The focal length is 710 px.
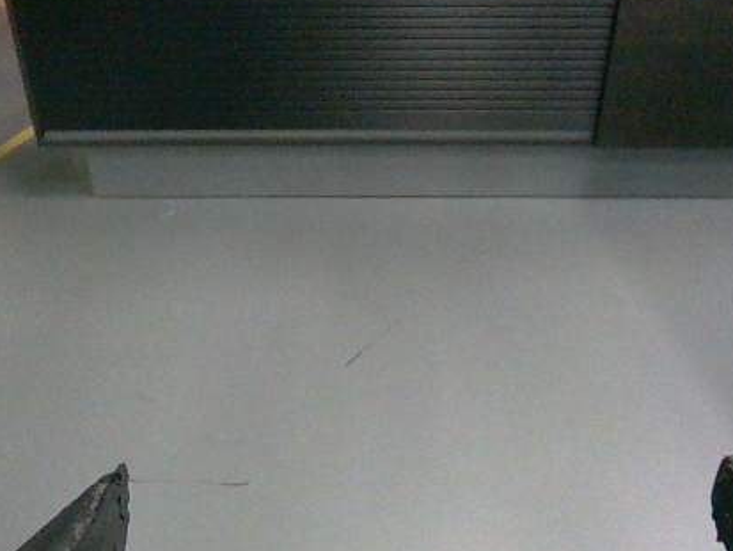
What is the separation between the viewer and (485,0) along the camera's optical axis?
1.497 m

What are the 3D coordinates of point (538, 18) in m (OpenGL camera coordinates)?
(0.346, 0.514, -1.506)

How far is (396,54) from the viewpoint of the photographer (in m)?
1.546

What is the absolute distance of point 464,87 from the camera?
5.146ft

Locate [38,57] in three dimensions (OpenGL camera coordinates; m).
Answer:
(-0.711, 0.469, -1.582)

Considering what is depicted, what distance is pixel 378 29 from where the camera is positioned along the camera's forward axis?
1526 mm

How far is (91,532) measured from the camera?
8.3 cm

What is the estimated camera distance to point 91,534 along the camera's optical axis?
0.083 meters

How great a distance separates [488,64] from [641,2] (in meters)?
0.311

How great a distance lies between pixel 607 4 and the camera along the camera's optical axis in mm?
1490

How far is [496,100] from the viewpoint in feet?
5.174

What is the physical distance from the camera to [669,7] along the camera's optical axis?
148.4cm

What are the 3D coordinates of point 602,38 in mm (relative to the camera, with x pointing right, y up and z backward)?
(478, 478, -1517)
